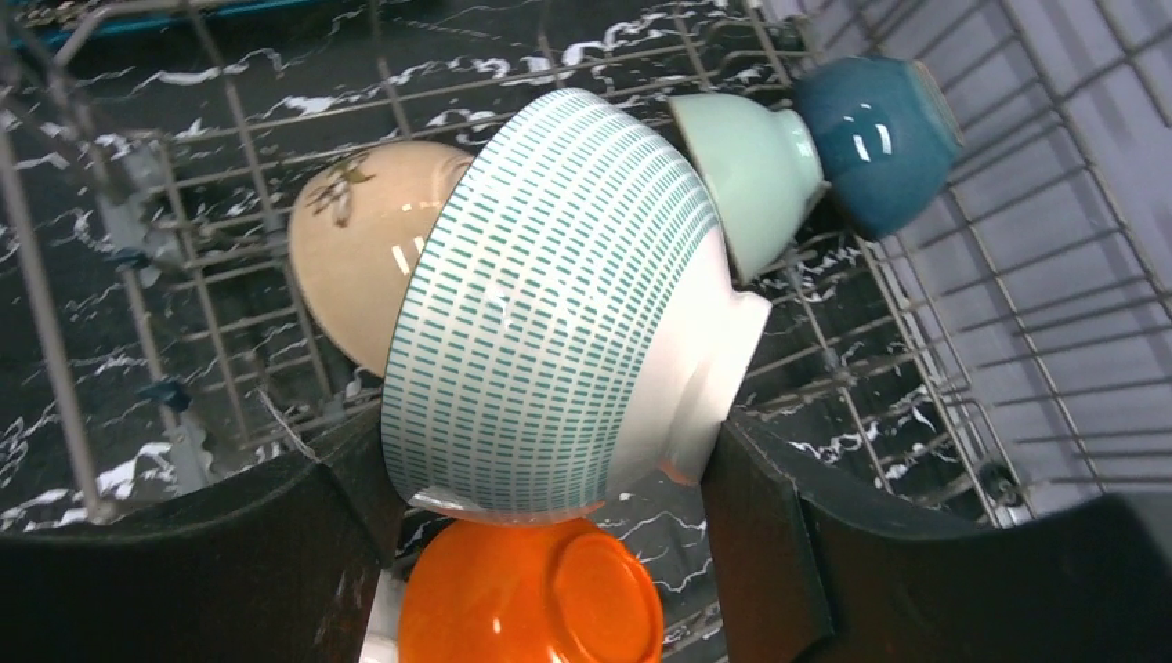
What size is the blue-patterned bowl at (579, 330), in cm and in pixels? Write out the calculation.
Actual size ~ 8.9 cm
Opposite edges: (496, 522), (657, 134)
Size in the image = sqrt((657 - 496)**2 + (522 - 134)**2) = 420 px
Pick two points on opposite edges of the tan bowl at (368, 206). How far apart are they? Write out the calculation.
Actual size ~ 8.4 cm
Opposite edges: (322, 328), (399, 143)
Size in the image = sqrt((399 - 322)**2 + (328 - 143)**2) = 200 px
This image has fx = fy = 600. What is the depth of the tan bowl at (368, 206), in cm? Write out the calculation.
Depth = focal length * actual size / size in the image = 600 * 8.4 / 200 = 25.2 cm
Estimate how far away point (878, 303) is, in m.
0.448
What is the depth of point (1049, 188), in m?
0.355
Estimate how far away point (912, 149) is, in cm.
35.1
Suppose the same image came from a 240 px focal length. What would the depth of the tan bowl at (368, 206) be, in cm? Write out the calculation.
Depth = focal length * actual size / size in the image = 240 * 8.4 / 200 = 10.1 cm
